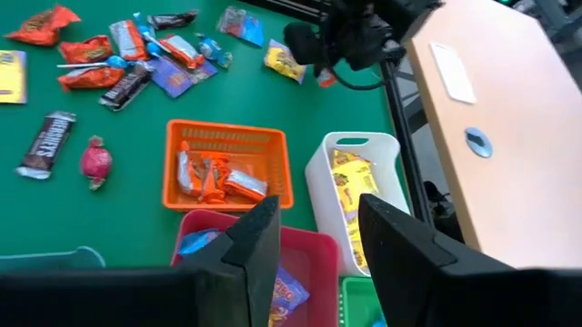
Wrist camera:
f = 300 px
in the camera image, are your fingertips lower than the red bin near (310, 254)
No.
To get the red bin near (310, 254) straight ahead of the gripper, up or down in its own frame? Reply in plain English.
In the gripper's frame, the vertical direction toward the red bin near (310, 254) is down.
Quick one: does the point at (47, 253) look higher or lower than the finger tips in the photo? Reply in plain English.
In the photo, the point at (47, 253) appears lower than the finger tips.
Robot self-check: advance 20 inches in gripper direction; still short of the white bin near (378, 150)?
no
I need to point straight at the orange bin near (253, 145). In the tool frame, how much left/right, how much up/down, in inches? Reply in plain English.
Go 2.5 inches to the left and 2.8 inches down.
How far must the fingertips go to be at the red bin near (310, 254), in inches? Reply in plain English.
12.2 inches.
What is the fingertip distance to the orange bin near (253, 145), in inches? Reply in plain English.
Around 12.7 inches, I'd say.
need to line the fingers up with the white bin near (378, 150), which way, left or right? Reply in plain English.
For the white bin near (378, 150), it's right.
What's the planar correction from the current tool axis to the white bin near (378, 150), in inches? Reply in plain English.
Aligning the claw with the white bin near (378, 150) in gripper coordinates takes 5.1 inches to the right and 3.5 inches down.
